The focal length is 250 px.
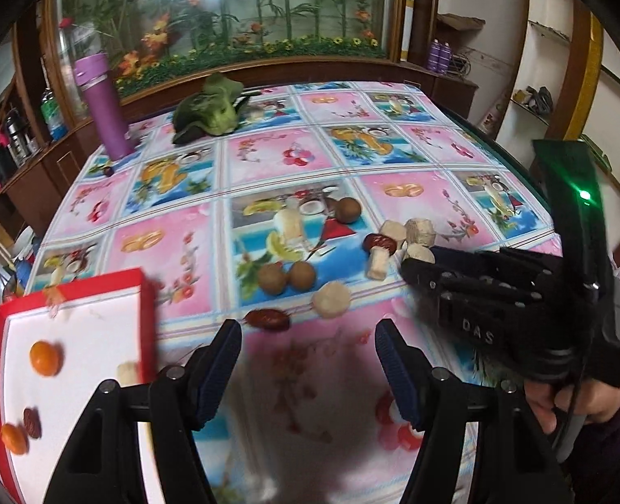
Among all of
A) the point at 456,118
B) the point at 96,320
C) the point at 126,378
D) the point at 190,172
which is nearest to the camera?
the point at 126,378

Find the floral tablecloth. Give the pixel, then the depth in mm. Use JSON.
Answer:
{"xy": [391, 126], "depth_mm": 384}

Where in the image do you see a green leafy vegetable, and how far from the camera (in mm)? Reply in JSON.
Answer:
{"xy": [211, 108], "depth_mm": 305}

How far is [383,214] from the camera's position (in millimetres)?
241

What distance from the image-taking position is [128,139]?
0.341 m

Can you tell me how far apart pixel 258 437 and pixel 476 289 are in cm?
15.7

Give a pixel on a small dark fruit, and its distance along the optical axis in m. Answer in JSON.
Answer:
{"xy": [108, 170], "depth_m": 0.301}

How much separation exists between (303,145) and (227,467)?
0.355 metres

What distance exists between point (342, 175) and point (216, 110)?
0.217m

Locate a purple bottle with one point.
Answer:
[106,105]

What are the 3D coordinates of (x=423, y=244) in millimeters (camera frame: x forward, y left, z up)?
(198, -96, 7)

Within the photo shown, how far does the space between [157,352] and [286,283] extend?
0.114 metres

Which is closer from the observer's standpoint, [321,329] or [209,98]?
[321,329]

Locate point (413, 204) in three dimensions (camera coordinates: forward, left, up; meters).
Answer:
(0.253, -0.112, 0.052)

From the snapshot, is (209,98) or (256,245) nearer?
(256,245)

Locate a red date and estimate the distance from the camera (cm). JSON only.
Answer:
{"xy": [268, 319], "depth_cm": 16.0}

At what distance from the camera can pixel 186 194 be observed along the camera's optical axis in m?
0.260

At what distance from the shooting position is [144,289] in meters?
0.159

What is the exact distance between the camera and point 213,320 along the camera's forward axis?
17.1cm

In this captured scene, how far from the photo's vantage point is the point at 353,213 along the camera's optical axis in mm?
217

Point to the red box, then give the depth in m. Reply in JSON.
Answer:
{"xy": [147, 301], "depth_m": 0.159}

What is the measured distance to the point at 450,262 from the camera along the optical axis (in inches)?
7.11

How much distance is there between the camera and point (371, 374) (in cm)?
14.8
